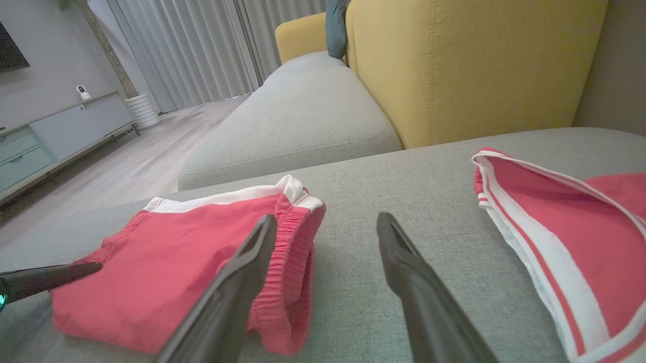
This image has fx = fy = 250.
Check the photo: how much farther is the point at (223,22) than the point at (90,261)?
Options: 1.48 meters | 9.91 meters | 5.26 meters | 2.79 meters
2.79 meters
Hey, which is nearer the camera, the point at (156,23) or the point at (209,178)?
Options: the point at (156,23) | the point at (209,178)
the point at (209,178)
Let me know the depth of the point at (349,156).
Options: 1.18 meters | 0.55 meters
0.55 meters
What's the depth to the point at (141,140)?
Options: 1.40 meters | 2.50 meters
2.50 meters
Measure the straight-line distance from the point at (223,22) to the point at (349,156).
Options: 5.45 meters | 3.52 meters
3.52 meters
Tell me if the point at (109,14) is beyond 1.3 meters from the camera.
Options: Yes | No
Yes
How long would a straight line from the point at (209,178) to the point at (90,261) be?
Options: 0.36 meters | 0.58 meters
0.36 meters
